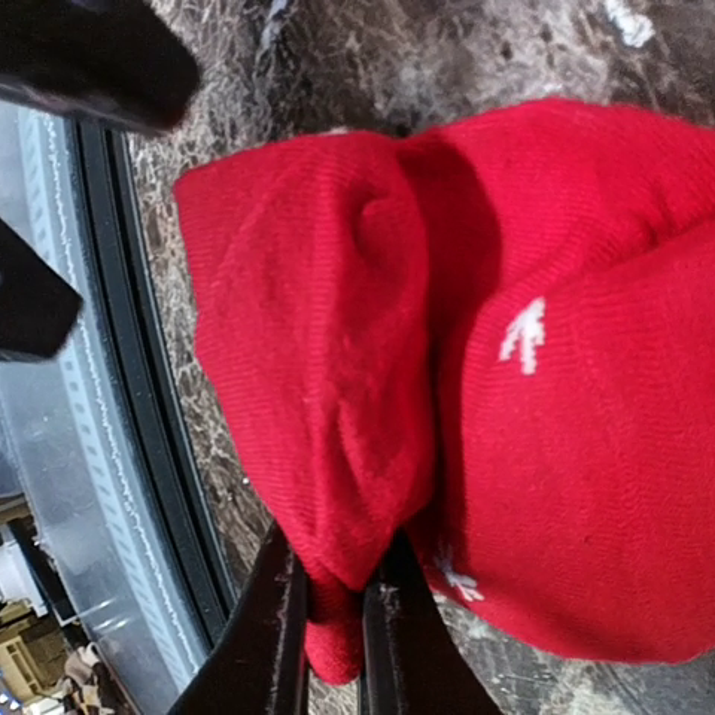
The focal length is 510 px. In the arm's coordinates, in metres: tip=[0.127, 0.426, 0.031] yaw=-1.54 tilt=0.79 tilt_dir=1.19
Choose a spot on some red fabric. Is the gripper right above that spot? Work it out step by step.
Red fabric: pixel (608, 461)
Spot straight below the gripper: (408, 492)
Error right in the picture ≈ 0.037 m
Error up in the picture ≈ 0.027 m
Picture right, in the arm's axes = (cos(yaw), sin(yaw)) = (cos(-1.54), sin(-1.54)) = (0.031, -1.000)
Picture up, in the arm's axes = (-sin(yaw), cos(yaw)) = (1.000, 0.031)
Move = error right × picture right + error up × picture up = 0.037 × (0.031, -1.000) + 0.027 × (1.000, 0.031) = (0.028, -0.036) m
Target = tip + move = (0.127, 0.426) + (0.028, -0.036) = (0.155, 0.390) m
Distance to move = √(0.028² + (-0.036)²) = 0.046 m
Lined up (within 0.02 m)? 0.046 ≥ 0.02, so no
